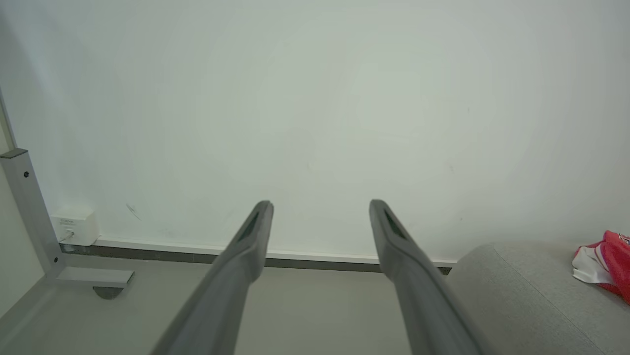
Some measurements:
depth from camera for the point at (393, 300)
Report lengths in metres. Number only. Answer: 0.777
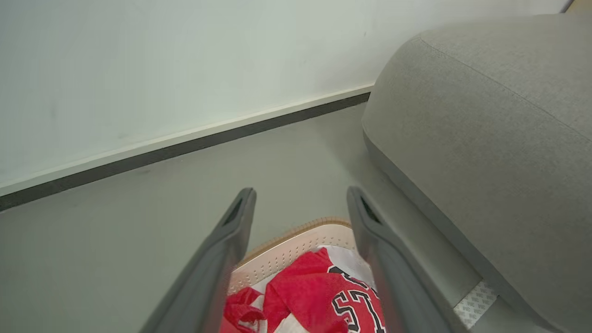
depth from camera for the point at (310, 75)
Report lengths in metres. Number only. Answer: 0.628
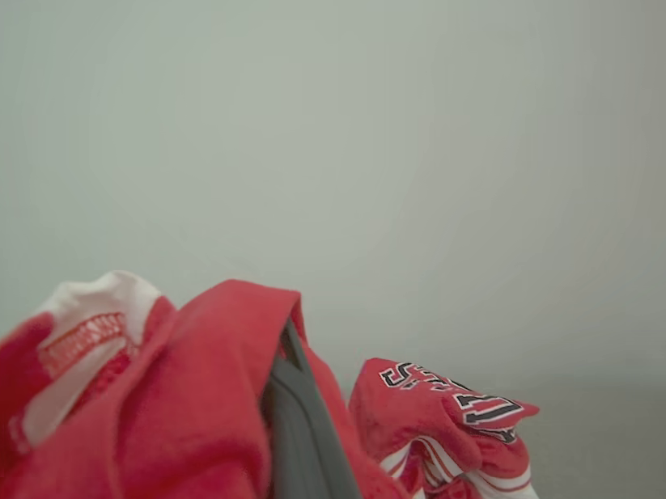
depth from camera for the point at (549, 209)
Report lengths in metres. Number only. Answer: 0.774
